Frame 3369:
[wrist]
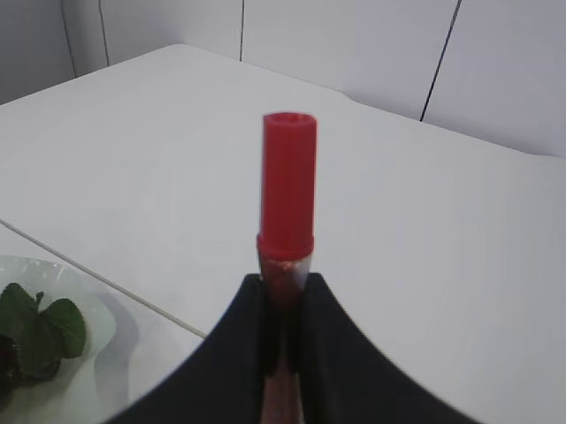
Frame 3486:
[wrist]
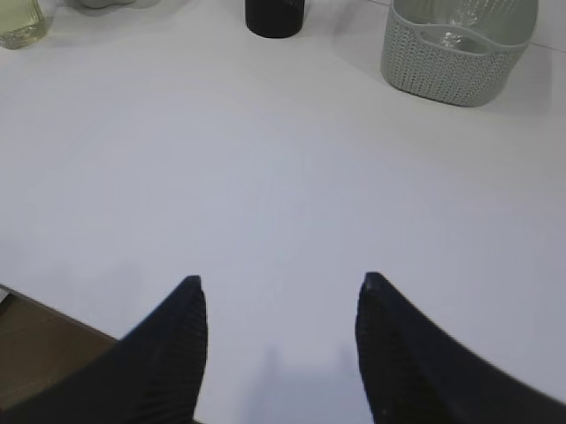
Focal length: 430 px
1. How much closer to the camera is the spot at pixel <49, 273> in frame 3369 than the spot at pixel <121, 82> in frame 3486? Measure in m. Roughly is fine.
0.14 m
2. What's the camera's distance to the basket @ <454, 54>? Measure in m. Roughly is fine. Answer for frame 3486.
0.45 m
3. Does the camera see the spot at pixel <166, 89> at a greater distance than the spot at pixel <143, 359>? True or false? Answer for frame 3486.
True
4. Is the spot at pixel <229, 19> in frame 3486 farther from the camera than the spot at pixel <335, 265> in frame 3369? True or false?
True
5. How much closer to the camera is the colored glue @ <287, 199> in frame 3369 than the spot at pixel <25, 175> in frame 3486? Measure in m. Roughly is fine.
0.33 m
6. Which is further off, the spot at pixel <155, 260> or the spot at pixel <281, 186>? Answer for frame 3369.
The spot at pixel <155, 260>
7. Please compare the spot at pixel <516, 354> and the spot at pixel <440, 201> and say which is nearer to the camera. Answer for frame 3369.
The spot at pixel <516, 354>
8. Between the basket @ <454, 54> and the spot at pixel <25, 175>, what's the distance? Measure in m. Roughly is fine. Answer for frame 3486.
0.45 m
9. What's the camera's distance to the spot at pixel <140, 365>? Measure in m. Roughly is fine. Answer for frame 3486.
0.07 m
